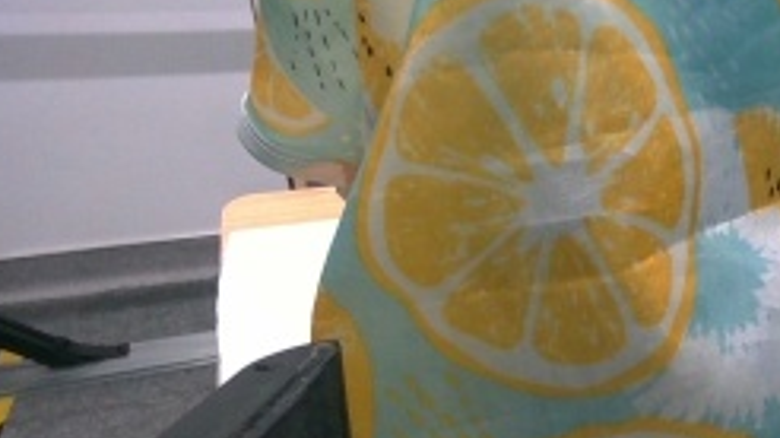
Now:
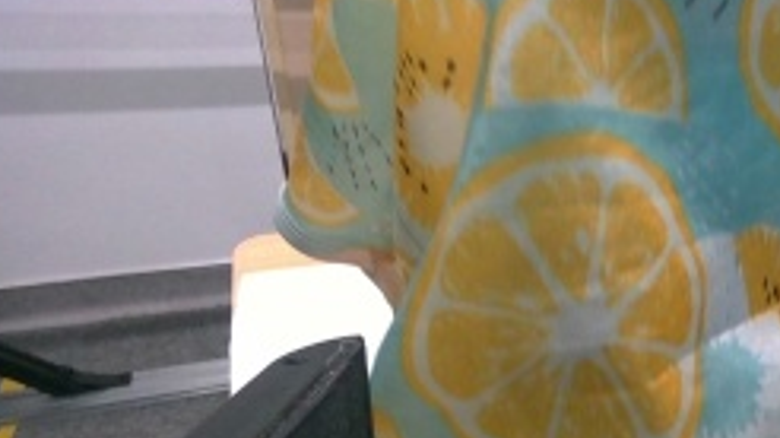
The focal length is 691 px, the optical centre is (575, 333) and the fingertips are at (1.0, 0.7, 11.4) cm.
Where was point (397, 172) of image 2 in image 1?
[362, 60]
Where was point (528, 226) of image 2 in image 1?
[496, 71]
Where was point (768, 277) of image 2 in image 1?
[772, 168]
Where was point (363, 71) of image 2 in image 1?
out of view
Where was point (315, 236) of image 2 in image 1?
[281, 147]
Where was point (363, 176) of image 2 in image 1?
[328, 73]
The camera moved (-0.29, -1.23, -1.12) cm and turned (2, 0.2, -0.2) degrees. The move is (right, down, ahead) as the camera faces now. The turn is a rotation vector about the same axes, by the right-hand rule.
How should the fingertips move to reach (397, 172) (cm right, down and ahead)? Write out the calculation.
Match in image 1: (362, 60)
Lens distortion: small
Corrected for the turn = (362, 60) rotated by (-2, -0.2, 0.2) degrees = (363, 87)
Shift in y = 87 - 172 = -85 px
Pixels from centre = 87 - 333 = -246 px
Depth = (focal length × move down - pixels from centre × move ahead) / shift = (691 × (-1.23) - (-246) × (-1.12)) / (-85) = (-849.93 - 275.52) / (-85) = -1125.45 / (-85) = 13.2 cm
Right of the camera = (x - centre x) × depth / focal length = (397 - 575) × 13.2 / 691 = -3.4 cm
Down from the camera = (y - centre y) × depth / focal length = (172 - 333) × 13.2 / 691 = -3.1 cm
From the fingertips = (right, down, depth) - fingertips = (-3.4, -3.1, 13.2) - (1.0, 0.7, 11.4) = (-4.4, -3.8, 1.8) cm
Between the fingers? no
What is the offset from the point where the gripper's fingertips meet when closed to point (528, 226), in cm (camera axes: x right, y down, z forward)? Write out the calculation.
Match in image 1: (496, 71)
Lens distortion: small
Corrected for the turn = (496, 71) rotated by (-2, -0.2, 0.2) degrees = (495, 98)
Shift in y = 98 - 226 = -128 px
Pixels from centre = 98 - 333 = -235 px
Depth = (focal length × move down - pixels from centre × move ahead) / shift = (691 × (-1.23) - (-235) × (-1.12)) / (-128) = (-849.93 - 263.2) / (-128) = -1113.13 / (-128) = 8.7 cm
Right of the camera = (x - centre x) × depth / focal length = (528 - 575) × 8.7 / 691 = -0.6 cm
Down from the camera = (y - centre y) × depth / focal length = (226 - 333) × 8.7 / 691 = -1.3 cm
From the fingertips = (right, down, depth) - fingertips = (-0.6, -1.3, 8.7) - (1.0, 0.7, 11.4) = (-1.6, -2.0, -2.7) cm
Between the fingers? no
